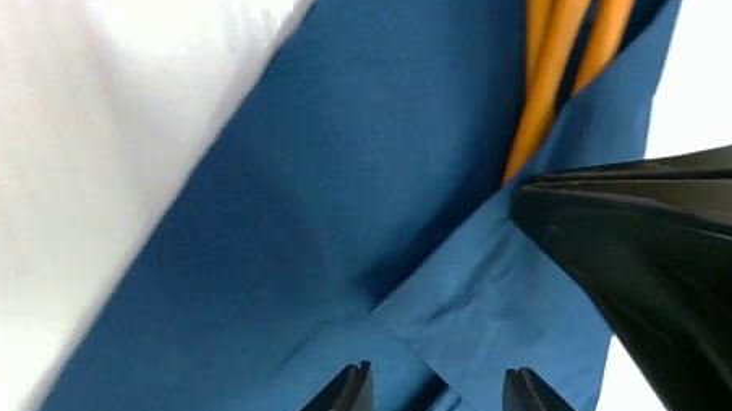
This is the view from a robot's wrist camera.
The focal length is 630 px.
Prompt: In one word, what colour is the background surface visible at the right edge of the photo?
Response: White

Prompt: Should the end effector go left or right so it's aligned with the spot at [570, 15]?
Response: right

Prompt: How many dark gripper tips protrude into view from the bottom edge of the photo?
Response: Two tips

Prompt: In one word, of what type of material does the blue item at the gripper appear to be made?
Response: Fabric

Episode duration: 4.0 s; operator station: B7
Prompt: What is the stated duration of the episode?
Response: 4.0 s

